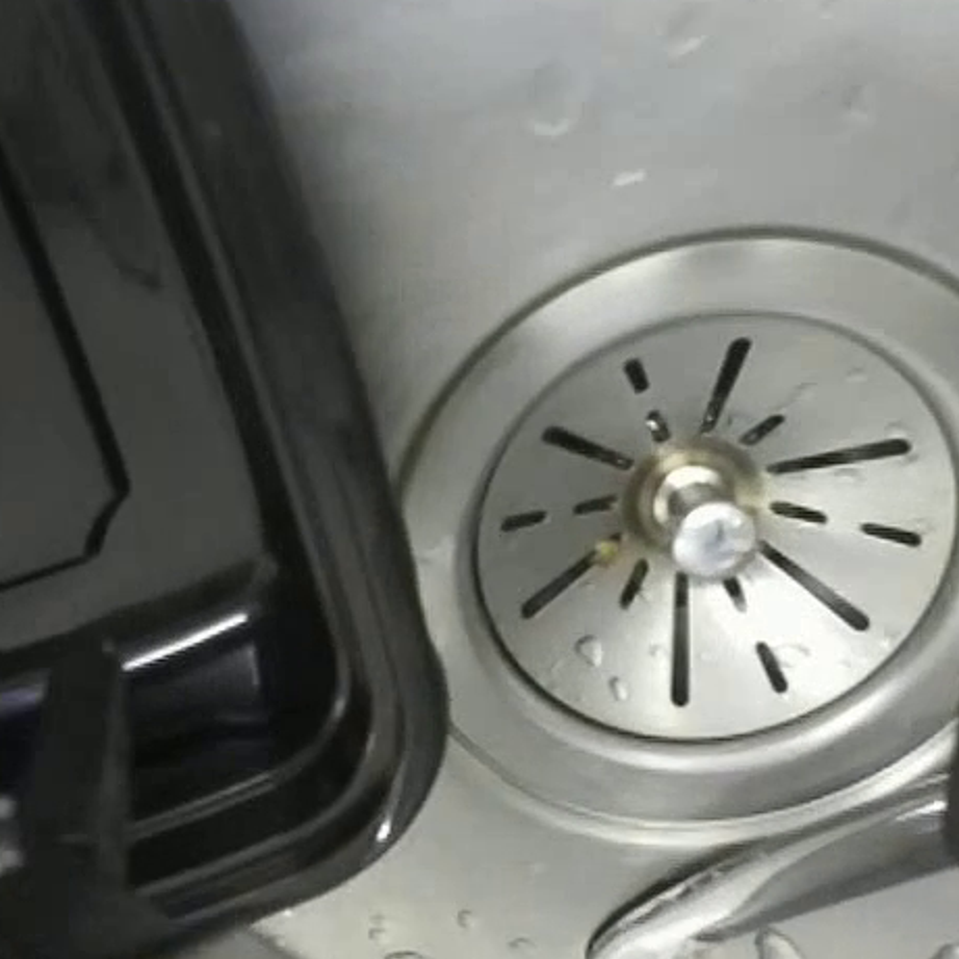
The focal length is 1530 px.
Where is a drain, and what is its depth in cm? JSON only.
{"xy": [716, 500], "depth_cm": 25.2}
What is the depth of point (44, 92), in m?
0.214
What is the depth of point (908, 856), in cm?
28.3
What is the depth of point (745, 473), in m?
0.250
